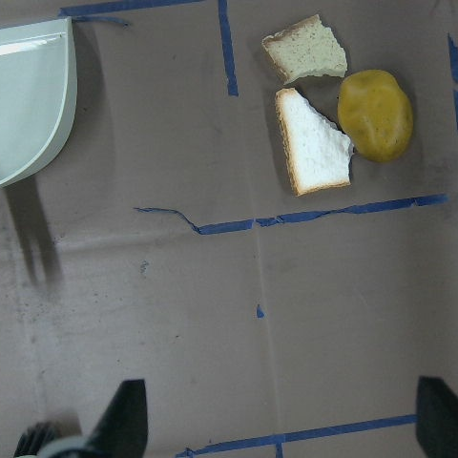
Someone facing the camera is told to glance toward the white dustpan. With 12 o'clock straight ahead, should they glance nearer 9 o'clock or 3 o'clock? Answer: 3 o'clock.
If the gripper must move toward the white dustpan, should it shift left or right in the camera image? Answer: Left.
